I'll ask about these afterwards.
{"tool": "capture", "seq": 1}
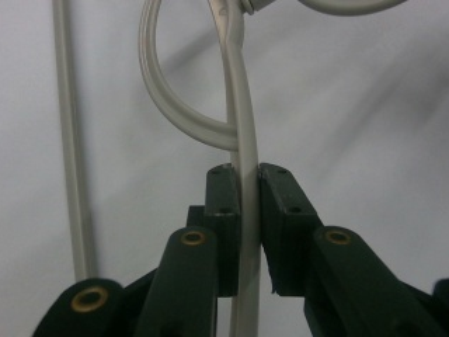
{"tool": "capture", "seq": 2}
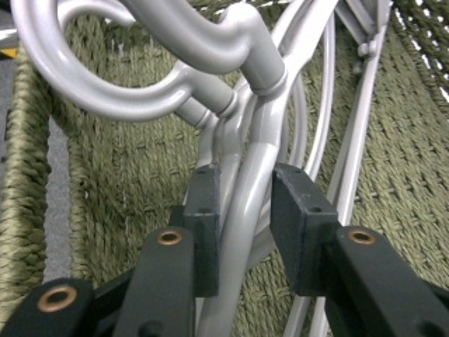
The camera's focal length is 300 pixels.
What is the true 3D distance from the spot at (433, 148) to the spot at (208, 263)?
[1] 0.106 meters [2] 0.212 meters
[2] 0.212 meters

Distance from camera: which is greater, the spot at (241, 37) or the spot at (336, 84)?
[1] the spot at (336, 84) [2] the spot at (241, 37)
[1] the spot at (336, 84)

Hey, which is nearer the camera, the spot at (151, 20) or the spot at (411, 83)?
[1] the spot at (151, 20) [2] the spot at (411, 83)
[1] the spot at (151, 20)

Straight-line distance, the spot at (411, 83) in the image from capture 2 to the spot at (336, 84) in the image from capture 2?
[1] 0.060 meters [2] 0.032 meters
[1] 0.060 meters

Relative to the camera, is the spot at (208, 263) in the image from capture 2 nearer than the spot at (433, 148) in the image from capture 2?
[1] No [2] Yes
[2] Yes

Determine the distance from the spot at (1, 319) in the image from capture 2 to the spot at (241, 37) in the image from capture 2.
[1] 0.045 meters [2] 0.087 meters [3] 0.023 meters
[2] 0.087 meters

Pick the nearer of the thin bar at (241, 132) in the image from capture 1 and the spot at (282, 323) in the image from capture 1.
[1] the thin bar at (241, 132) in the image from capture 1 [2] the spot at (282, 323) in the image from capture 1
[1] the thin bar at (241, 132) in the image from capture 1

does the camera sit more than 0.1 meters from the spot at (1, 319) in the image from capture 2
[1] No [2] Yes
[1] No

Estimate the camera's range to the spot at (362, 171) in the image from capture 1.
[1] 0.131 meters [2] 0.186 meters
[2] 0.186 meters

